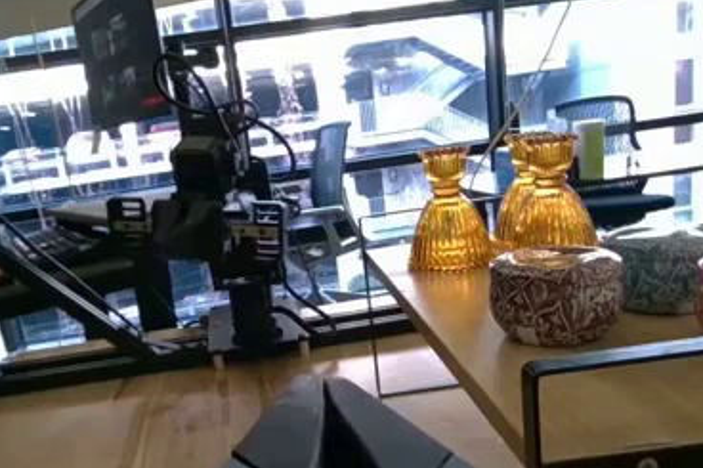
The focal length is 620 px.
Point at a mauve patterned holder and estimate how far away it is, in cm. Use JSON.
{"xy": [554, 283], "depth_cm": 28.9}
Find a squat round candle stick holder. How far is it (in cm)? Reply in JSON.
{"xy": [453, 247], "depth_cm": 48.7}
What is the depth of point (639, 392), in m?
0.220
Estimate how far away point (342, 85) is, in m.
3.587
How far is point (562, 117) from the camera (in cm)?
367.5
